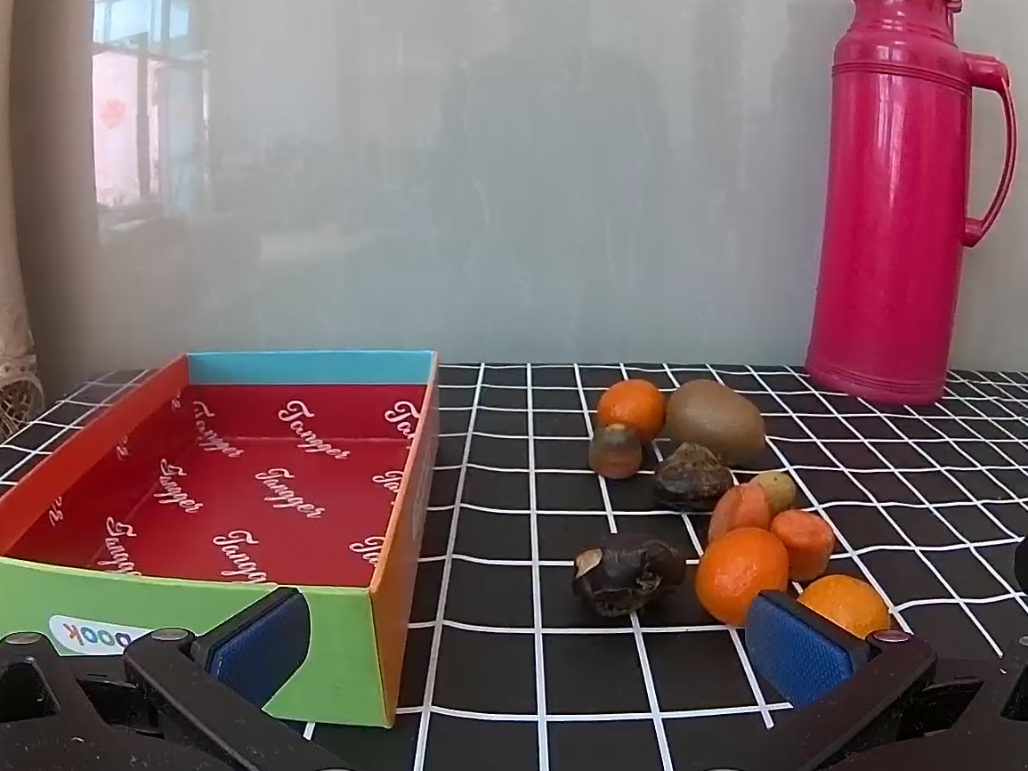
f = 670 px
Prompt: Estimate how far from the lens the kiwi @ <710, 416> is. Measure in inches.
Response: Approximately 14.7 inches.

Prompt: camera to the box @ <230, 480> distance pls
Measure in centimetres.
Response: Looks like 35.1 centimetres.

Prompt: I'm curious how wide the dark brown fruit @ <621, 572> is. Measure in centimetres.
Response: Close to 4.1 centimetres.

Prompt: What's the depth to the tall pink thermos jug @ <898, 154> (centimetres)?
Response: It's roughly 43.5 centimetres from the lens.

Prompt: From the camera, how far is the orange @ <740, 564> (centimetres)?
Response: Approximately 24.2 centimetres.

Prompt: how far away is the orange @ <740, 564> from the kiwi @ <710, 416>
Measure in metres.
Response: Looks like 0.147 metres.

